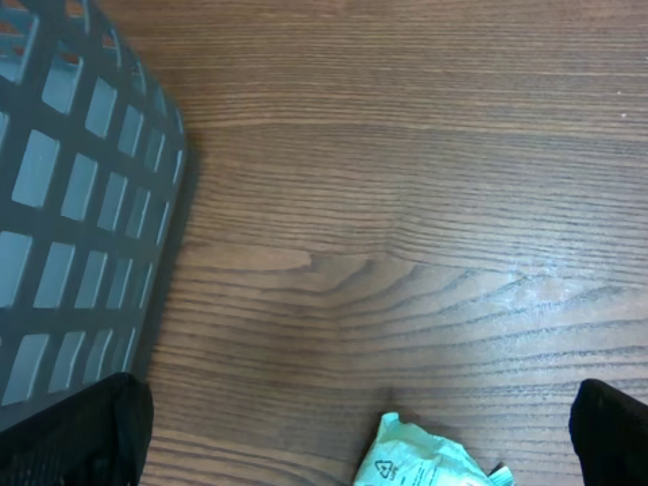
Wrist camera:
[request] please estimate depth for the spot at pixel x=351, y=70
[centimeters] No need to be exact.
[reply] Depth: 30 cm.
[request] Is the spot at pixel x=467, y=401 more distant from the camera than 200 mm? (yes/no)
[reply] yes
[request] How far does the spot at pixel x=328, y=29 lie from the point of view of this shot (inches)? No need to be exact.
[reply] Estimated at 12 in.
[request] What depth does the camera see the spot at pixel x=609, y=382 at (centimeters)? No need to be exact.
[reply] Its depth is about 24 cm.
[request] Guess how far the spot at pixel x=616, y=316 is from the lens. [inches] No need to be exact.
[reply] I'd estimate 9 in.
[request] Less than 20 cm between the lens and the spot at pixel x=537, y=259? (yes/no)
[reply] no
